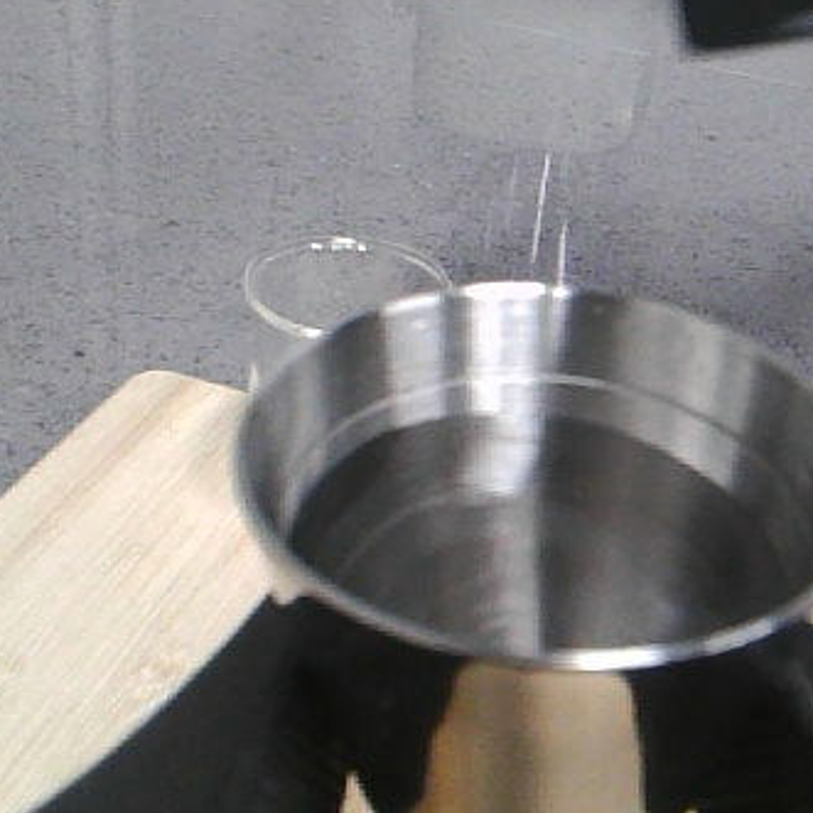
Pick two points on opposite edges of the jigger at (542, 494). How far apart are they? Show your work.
Real span ≈ 4.6 cm
Edges: (443, 294), (693, 795)
Apparent span = √((693 − 443)² + (795 − 294)²) = 560 px
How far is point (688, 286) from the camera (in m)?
0.493
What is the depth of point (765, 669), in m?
0.089
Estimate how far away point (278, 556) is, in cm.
8.5
